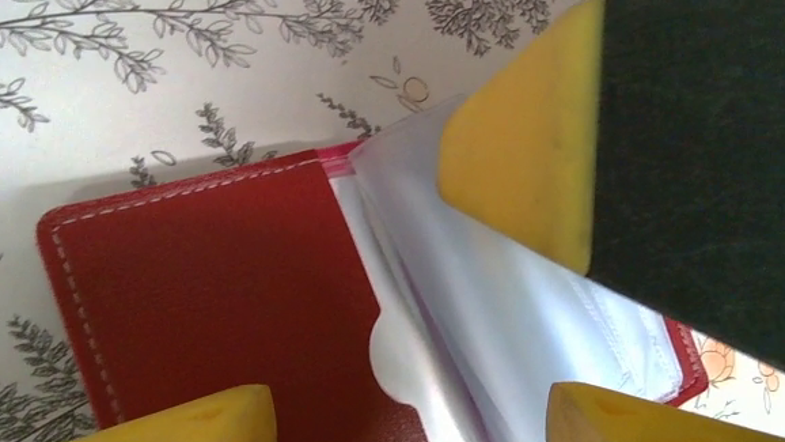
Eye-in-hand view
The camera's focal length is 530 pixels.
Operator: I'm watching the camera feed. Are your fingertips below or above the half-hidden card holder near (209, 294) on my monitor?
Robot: below
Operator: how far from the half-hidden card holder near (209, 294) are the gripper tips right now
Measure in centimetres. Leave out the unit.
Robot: 4.8
